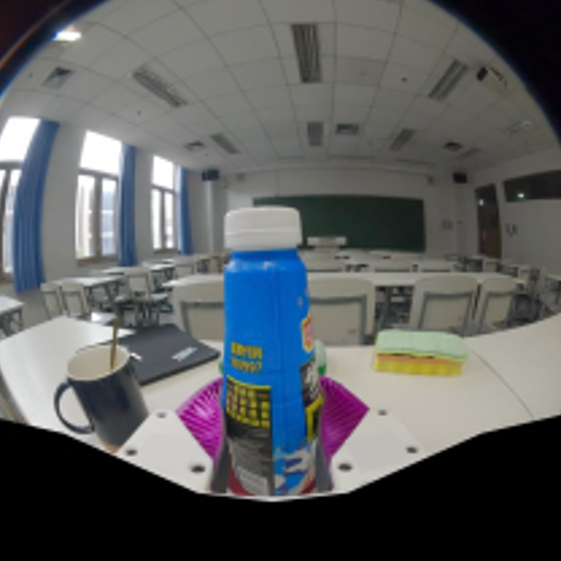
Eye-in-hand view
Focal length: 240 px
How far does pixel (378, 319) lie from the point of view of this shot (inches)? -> 52.7 inches.
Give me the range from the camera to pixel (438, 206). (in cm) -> 510.1 centimetres.
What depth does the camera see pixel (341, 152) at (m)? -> 4.579 metres.
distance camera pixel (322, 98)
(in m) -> 2.419 metres.
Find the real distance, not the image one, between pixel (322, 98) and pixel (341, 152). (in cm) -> 233.0 centimetres.
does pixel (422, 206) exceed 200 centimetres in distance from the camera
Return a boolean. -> True
